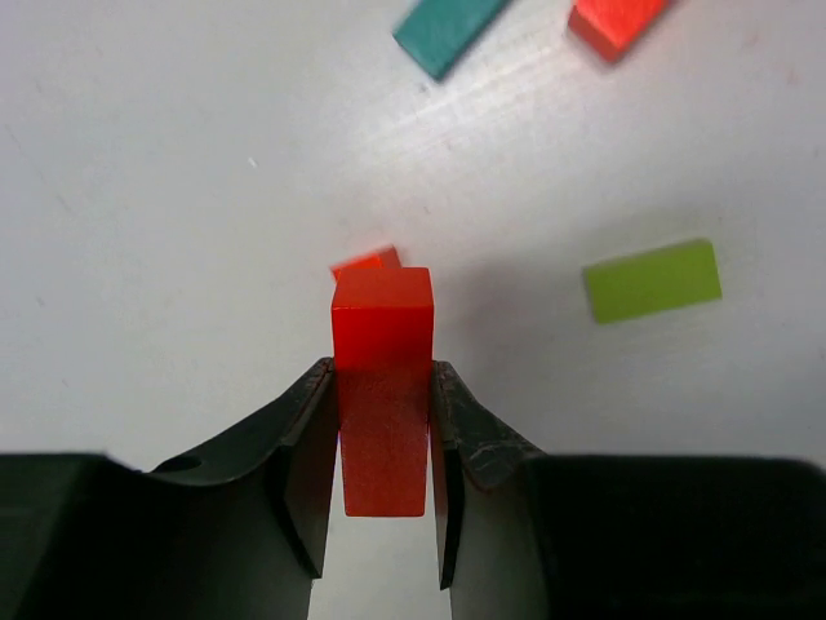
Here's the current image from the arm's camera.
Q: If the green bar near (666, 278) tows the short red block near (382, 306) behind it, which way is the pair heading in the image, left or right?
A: right
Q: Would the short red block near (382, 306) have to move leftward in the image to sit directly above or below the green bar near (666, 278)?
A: no
